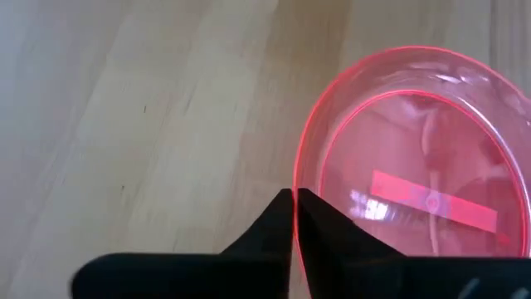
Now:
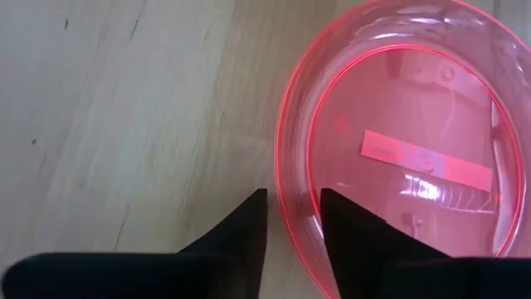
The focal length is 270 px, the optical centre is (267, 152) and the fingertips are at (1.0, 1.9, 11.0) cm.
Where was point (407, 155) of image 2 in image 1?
[413, 195]
